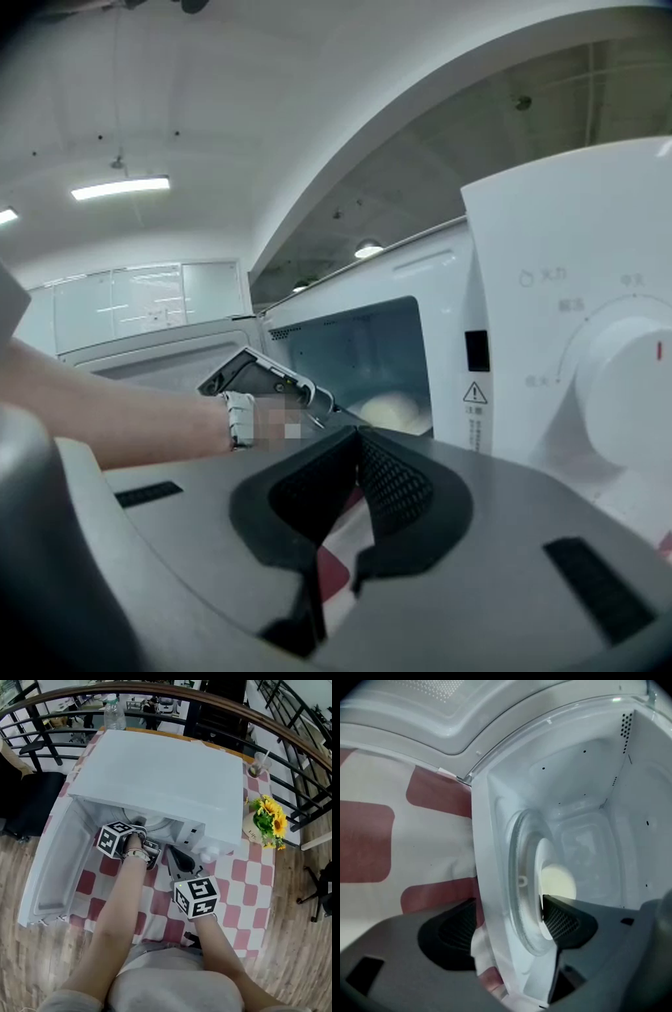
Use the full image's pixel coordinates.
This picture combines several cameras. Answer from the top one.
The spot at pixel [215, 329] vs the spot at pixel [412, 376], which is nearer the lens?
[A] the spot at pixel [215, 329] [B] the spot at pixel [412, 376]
A
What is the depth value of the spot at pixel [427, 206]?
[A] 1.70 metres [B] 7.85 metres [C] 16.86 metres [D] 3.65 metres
D
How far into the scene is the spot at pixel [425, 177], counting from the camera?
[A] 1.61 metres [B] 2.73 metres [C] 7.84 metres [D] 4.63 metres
B
